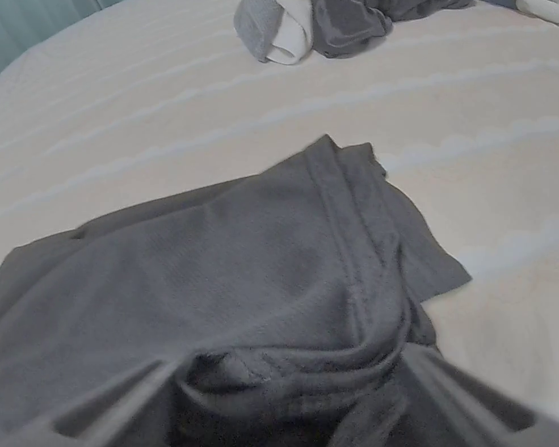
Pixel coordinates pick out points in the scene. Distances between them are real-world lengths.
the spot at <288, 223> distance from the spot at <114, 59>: 48.0 centimeters.
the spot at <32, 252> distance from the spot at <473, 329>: 28.4 centimeters.
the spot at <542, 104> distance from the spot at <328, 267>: 21.6 centimeters.
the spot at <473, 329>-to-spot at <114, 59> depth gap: 30.9 centimeters.
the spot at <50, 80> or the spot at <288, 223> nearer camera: The spot at <288, 223>.
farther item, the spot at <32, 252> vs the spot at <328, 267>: The spot at <32, 252>.
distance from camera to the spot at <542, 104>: 17.0 centimeters.
